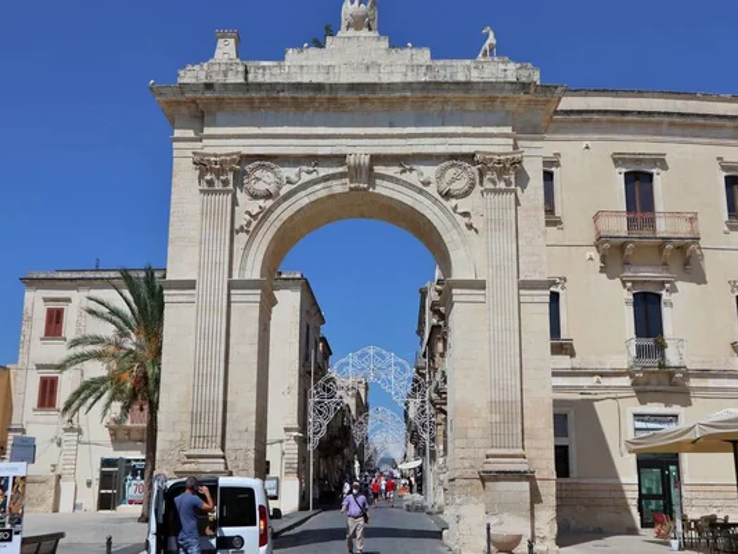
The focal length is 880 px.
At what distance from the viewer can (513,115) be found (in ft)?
69.6

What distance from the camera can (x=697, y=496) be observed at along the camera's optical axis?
25935mm

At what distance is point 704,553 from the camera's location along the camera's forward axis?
19461 millimetres

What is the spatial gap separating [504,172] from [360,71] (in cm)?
424

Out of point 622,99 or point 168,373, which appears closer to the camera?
point 168,373

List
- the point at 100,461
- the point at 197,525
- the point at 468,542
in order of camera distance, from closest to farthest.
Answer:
the point at 197,525
the point at 468,542
the point at 100,461

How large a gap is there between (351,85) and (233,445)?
878 centimetres

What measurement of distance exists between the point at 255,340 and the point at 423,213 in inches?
193

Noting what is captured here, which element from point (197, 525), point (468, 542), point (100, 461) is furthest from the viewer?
point (100, 461)

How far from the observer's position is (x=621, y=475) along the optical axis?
85.4 feet

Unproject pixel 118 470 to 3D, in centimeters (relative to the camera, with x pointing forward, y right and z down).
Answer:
(4070, -1152, 888)

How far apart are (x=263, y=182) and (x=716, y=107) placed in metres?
16.5

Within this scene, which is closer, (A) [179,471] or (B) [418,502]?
(A) [179,471]

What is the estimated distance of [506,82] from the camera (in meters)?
20.7

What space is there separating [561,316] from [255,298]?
1099cm

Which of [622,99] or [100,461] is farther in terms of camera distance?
[100,461]

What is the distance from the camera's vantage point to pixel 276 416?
4309 cm

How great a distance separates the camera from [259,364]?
20.7 m

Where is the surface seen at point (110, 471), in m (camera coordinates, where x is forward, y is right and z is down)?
(40.83, -11.94, 8.97)

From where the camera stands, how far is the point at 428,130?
69.1ft

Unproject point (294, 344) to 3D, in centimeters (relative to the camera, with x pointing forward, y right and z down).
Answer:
(4414, -374, 336)

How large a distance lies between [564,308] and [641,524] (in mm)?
6801

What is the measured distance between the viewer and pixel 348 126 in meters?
21.2
